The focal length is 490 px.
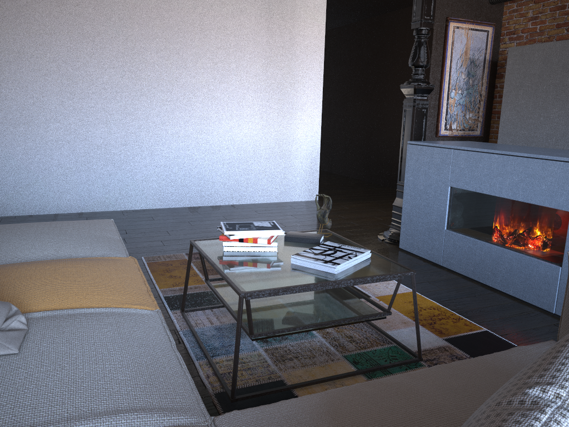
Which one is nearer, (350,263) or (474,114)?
(350,263)

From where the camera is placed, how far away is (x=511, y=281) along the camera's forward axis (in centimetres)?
288

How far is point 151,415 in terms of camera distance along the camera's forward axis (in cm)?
106

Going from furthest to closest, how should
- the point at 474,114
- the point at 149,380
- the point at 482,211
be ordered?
the point at 474,114 > the point at 482,211 > the point at 149,380

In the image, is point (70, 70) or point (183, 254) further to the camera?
point (70, 70)

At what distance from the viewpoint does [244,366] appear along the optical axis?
2.01 meters

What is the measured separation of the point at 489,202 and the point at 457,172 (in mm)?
315

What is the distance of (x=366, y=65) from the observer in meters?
7.46

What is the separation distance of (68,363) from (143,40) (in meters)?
4.22

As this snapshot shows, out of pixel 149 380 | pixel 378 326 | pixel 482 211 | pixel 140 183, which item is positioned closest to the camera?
pixel 149 380

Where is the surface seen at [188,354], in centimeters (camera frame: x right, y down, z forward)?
(-41, 59, 212)

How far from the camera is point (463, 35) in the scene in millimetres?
6205

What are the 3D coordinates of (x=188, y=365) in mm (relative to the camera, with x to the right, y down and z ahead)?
(-395, 613, 2029)

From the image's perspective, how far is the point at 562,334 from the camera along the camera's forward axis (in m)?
1.51

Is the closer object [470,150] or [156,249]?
[470,150]

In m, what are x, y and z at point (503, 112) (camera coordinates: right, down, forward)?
(2.53, -1.21, 5.68)

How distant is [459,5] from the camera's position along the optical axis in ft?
20.2

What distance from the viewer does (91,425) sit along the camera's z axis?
1.00 metres

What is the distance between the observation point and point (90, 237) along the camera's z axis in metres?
2.52

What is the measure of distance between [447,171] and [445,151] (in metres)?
0.14

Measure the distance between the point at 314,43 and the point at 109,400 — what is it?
5031 mm

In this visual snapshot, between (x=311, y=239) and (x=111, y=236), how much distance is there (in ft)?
3.54

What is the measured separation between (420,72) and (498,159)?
125 centimetres
